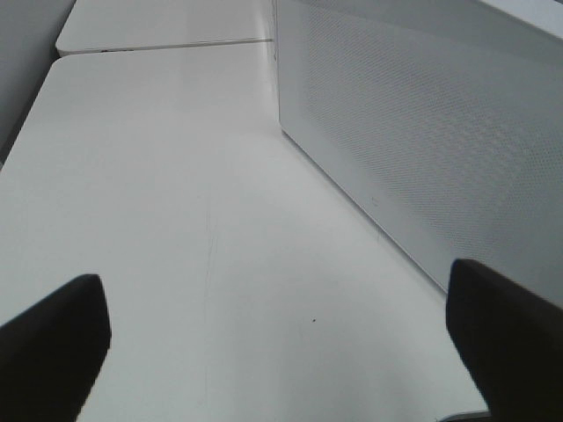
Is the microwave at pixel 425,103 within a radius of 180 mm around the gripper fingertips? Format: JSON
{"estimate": false}
